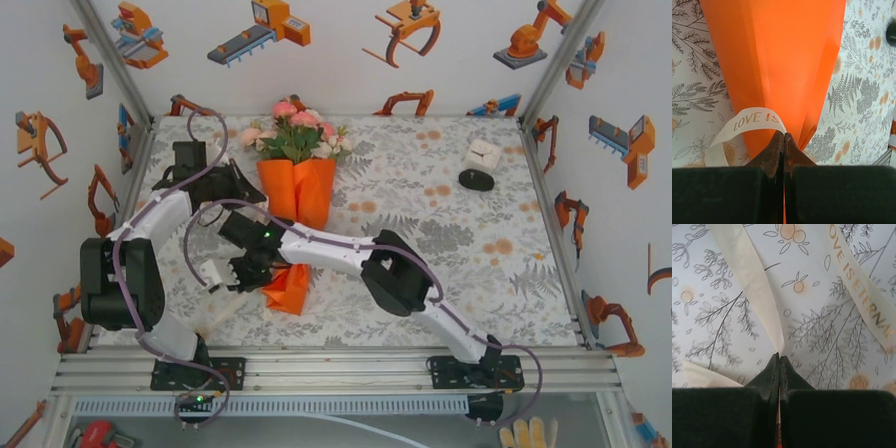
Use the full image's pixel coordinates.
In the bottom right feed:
distance from camera to the surface at (890, 335) (inches) = 6.4
distance from camera to the surface at (840, 380) (inches) = 6.7
distance from camera to the surface at (754, 295) (inches) = 5.8
distance from camera to the surface at (742, 300) (inches) = 5.8
distance from camera to the surface at (877, 373) (inches) = 6.8
